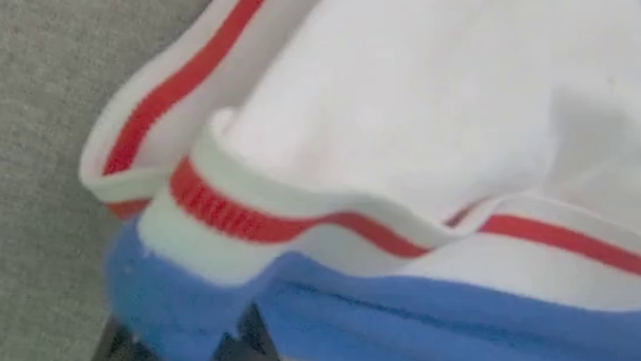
Camera distance of point (633,182)? Reply in plain English. Close to 6.6 inches.
Checking: how far is point (263,39) from my camera right now? Reply in plain English. It's 5.2 inches away.
How far is point (161,356) from where the picture was taken? Reply in plain English. About 3.2 inches from the camera.
